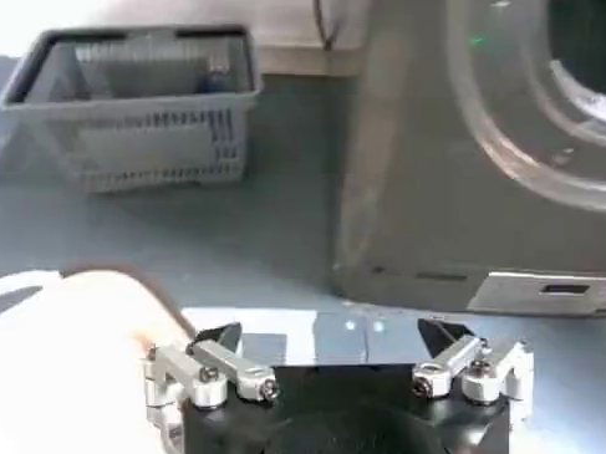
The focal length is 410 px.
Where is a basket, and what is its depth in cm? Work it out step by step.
Position in the image: (181, 102)
Edge pixels: (5, 112), (250, 107)
Size in pixels = √((250 − 5)² + (112 − 107)²) = 245 px
Real size ≈ 38.7 cm
Distance = focal length × real size / size in pixels = 410 × 38.7 / 245 = 64.8 cm
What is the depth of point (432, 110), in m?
0.418
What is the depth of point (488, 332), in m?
0.685
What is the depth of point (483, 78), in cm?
39.1
